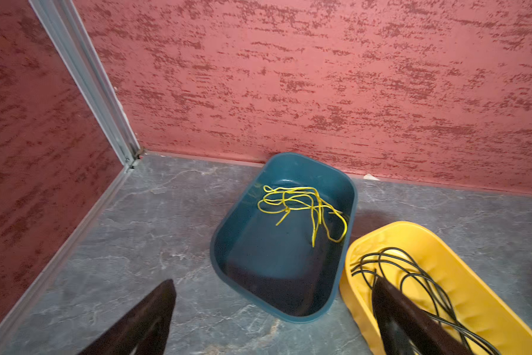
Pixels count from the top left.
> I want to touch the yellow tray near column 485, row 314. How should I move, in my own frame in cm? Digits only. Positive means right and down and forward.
[27.4, 17.5, 8.9]
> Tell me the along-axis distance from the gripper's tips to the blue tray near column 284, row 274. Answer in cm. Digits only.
14.2
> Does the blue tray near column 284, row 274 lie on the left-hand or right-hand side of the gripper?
right
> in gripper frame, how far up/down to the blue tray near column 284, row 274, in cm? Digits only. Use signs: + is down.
16.6
